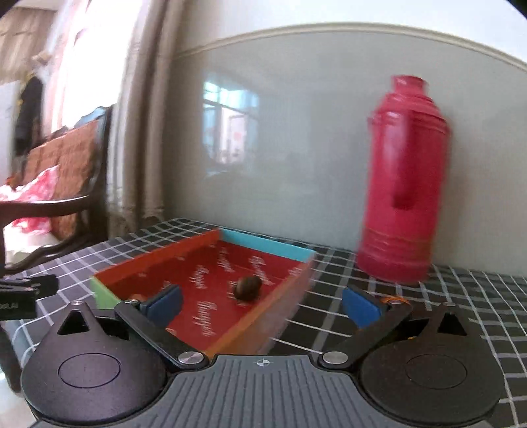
An instruction says 'move ___ from the dark brown fruit near (247, 287) to reach the tall red thermos near (400, 184)' in the camera's view. Which word would make it wrong, left or right?
left
Splitting the image with a vertical line between the tall red thermos near (400, 184) and the dark brown fruit near (247, 287), is the tall red thermos near (400, 184) in the left or right part?
right
